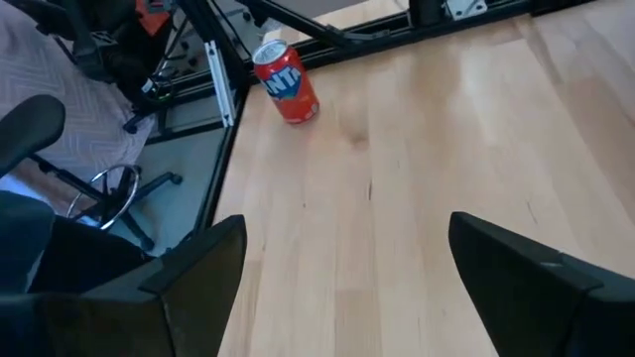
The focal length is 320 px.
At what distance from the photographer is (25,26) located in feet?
5.572

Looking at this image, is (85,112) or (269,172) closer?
(269,172)

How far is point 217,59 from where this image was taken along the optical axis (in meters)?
0.575

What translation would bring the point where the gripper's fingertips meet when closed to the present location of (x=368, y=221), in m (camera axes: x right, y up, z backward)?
(0.050, -0.033, -0.273)

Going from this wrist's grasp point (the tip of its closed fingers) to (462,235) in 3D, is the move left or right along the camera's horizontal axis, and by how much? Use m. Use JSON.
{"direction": "right", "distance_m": 0.034}

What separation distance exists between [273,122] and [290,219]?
0.661ft

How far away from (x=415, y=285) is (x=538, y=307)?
0.884ft

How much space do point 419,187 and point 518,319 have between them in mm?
318

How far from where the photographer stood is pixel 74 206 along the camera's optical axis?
1.660m

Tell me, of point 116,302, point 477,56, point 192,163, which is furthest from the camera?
point 192,163

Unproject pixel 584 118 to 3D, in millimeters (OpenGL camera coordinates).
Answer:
(306, 68, -365)

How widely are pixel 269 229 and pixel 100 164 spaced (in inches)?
75.03

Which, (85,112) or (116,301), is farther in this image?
(85,112)

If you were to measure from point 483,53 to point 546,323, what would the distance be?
1.667 ft

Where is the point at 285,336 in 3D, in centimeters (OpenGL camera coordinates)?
(-3.3, -16.6, -33.7)

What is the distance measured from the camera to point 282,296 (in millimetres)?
364

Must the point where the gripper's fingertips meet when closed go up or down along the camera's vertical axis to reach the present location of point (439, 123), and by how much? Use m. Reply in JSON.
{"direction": "up", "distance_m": 0.092}

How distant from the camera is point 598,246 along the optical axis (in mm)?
290

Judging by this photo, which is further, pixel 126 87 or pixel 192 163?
pixel 192 163

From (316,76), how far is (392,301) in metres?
0.415

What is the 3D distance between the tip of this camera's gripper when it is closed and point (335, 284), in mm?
260

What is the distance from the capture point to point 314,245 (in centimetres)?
38.8

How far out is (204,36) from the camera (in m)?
0.559

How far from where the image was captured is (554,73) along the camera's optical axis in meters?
0.415

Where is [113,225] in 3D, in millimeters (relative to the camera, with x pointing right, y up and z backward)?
(-1080, -252, -1705)

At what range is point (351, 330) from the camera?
318 mm

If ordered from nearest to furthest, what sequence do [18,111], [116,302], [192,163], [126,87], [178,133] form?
[116,302]
[126,87]
[18,111]
[192,163]
[178,133]
